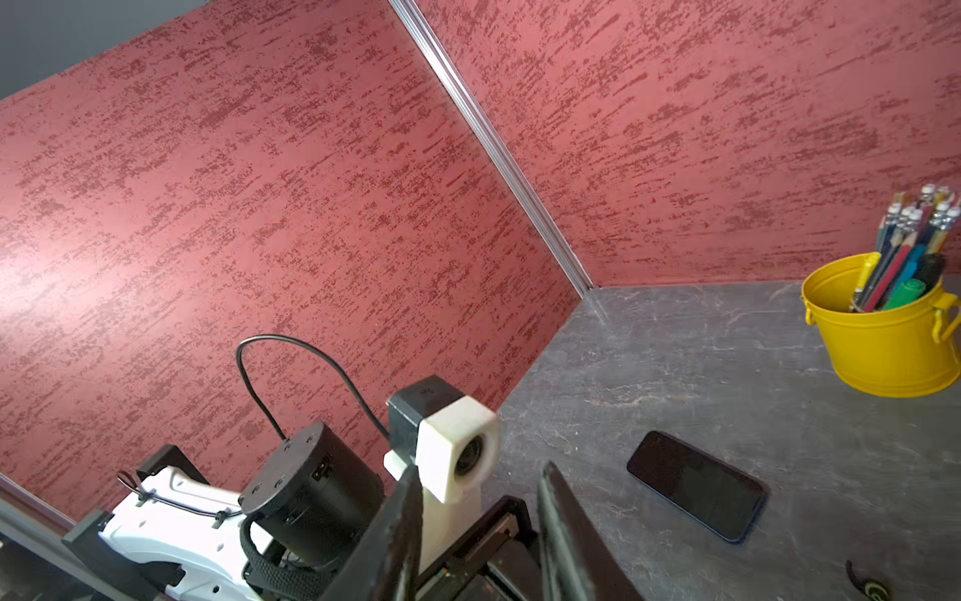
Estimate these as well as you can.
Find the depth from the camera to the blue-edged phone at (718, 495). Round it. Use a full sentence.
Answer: In this image, the depth of the blue-edged phone at (718, 495) is roughly 0.39 m.
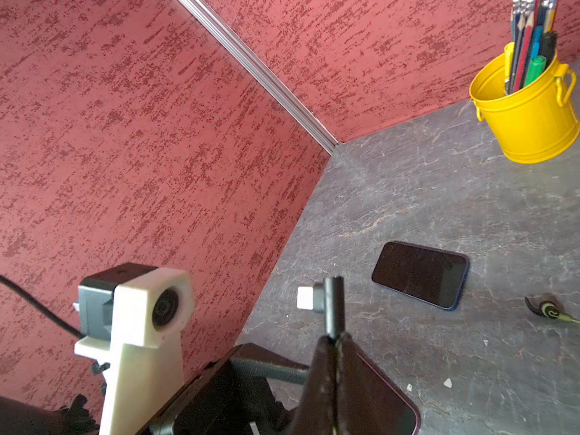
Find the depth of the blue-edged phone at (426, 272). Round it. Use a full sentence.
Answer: In this image, the depth of the blue-edged phone at (426, 272) is roughly 0.39 m.
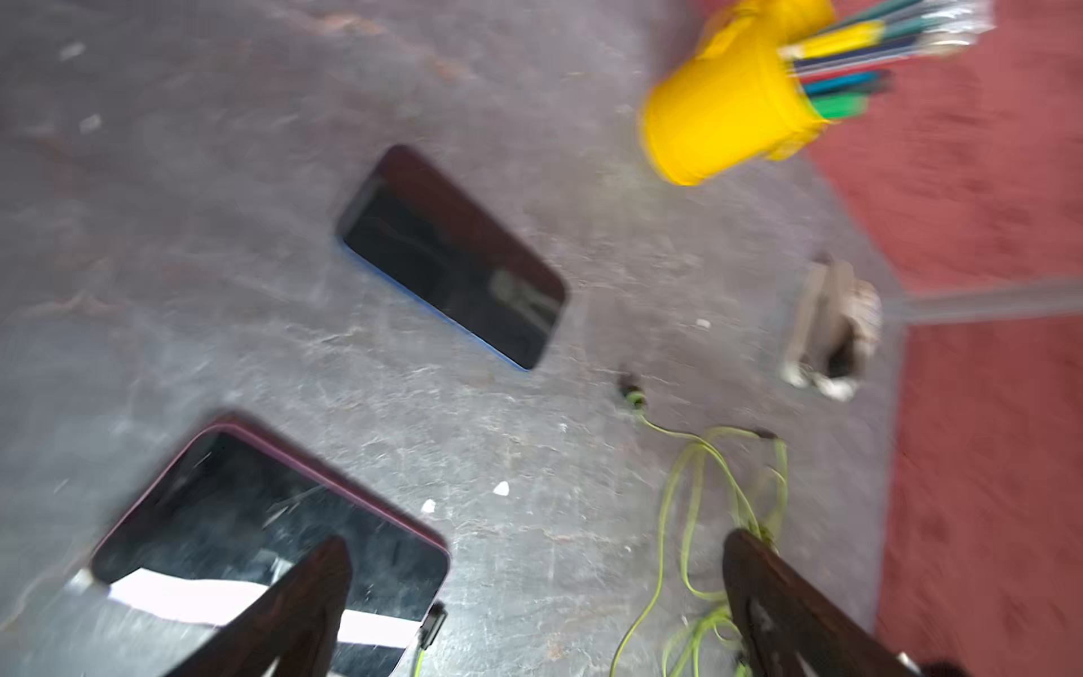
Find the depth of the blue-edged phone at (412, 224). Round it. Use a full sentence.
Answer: In this image, the depth of the blue-edged phone at (412, 224) is roughly 0.22 m.
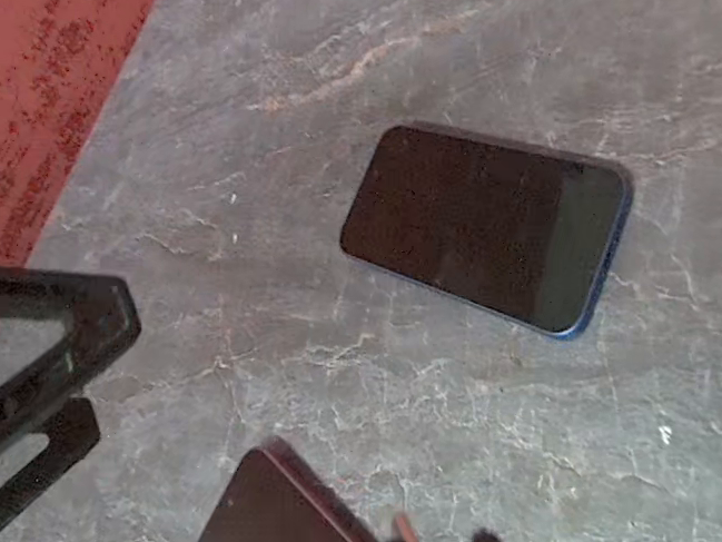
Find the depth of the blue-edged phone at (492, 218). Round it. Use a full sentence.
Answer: In this image, the depth of the blue-edged phone at (492, 218) is roughly 0.34 m.
